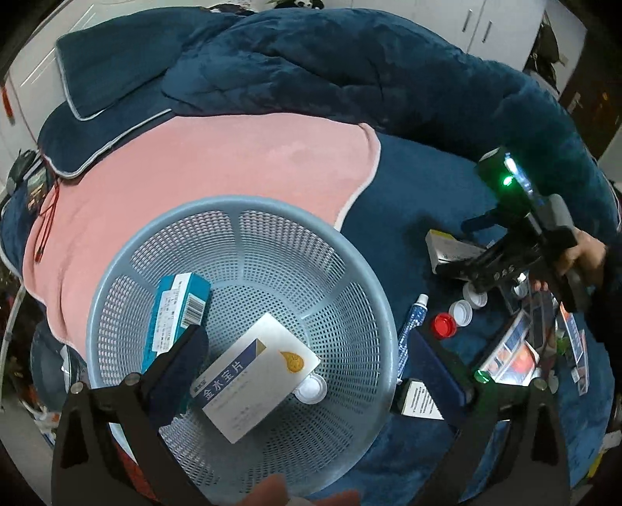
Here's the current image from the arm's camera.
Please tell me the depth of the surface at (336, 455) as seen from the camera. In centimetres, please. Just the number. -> 11.7
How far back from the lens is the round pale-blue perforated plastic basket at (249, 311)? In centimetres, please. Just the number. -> 21.1
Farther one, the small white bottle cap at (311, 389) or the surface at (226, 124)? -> surface at (226, 124)
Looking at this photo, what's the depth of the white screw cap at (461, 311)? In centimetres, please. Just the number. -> 22.4
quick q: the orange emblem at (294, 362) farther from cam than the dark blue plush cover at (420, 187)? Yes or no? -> no
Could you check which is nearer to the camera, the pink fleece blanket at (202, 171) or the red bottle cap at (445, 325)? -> red bottle cap
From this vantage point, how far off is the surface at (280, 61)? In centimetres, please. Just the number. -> 35.4
